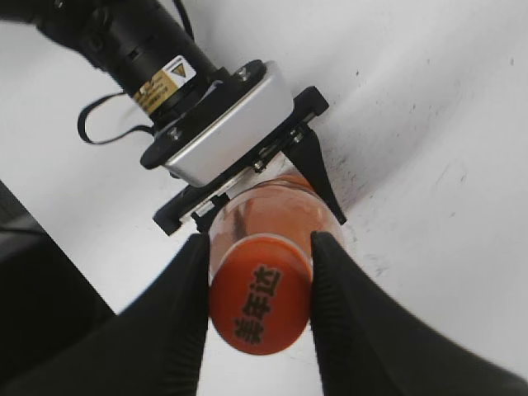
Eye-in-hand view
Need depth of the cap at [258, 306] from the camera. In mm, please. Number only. 100
